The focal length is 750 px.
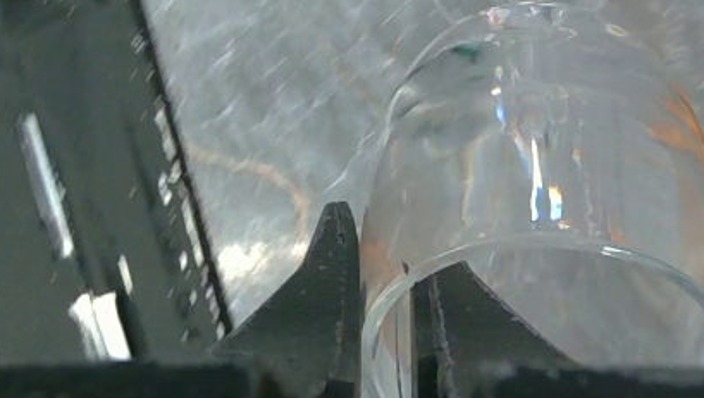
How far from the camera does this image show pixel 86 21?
1.184 feet

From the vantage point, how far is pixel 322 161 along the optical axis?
0.379 meters

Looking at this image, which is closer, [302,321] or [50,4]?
[302,321]

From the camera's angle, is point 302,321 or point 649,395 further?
point 302,321

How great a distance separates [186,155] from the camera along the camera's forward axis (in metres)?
0.378

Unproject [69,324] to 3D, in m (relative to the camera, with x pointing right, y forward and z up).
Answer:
(-0.141, 0.390, -0.062)

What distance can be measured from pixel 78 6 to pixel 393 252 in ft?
0.973

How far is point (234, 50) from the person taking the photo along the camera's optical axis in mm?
367

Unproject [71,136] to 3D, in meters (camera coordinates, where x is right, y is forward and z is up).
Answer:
(-0.137, 0.372, 0.031)

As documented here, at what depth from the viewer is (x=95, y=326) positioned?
39.2cm

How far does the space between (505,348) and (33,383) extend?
5.5cm

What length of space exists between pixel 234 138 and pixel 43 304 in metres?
0.126

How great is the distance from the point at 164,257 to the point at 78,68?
0.336 ft

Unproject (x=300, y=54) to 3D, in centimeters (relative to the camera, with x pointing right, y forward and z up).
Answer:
(-2.5, 36.8, 7.2)

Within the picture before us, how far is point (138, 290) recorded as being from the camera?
389 millimetres

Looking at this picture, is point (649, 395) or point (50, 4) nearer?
point (649, 395)

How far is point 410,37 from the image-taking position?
367mm

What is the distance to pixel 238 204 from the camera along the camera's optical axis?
15.08 inches

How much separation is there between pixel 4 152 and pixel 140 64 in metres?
0.079

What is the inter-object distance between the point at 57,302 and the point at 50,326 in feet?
0.043

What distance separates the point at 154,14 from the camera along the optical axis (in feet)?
1.190

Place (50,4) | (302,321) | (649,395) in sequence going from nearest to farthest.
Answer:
(649,395) → (302,321) → (50,4)

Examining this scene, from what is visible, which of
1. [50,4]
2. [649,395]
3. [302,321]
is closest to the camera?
[649,395]
